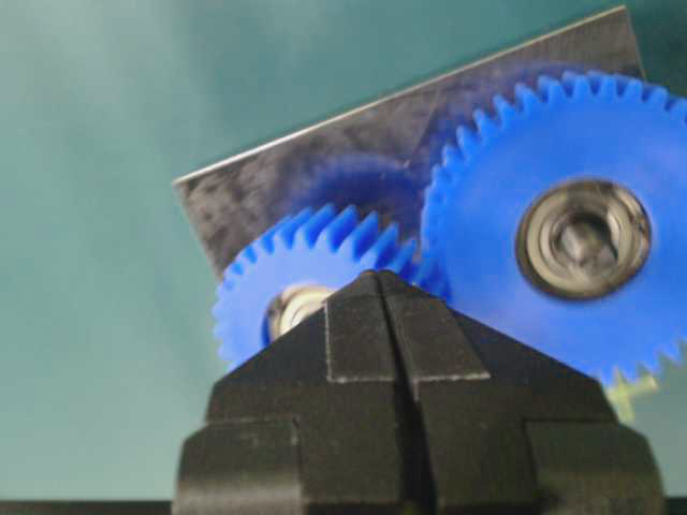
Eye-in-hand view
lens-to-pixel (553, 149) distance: 170 mm
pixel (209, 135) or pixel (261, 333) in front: Pixel (261, 333)
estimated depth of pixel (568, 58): 201 mm
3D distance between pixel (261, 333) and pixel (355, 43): 99 mm
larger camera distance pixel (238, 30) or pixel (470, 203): Pixel (238, 30)
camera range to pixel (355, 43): 223 mm
